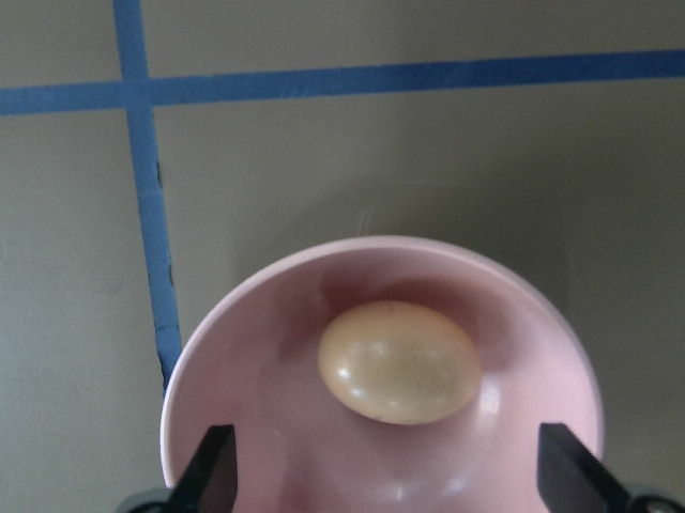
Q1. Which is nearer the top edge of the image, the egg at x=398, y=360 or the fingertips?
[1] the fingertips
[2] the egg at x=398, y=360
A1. [2] the egg at x=398, y=360

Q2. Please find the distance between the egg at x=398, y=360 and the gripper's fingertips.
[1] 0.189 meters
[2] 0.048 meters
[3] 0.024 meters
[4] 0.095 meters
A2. [3] 0.024 meters

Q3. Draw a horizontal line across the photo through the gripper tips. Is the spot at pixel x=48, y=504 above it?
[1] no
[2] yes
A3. [1] no

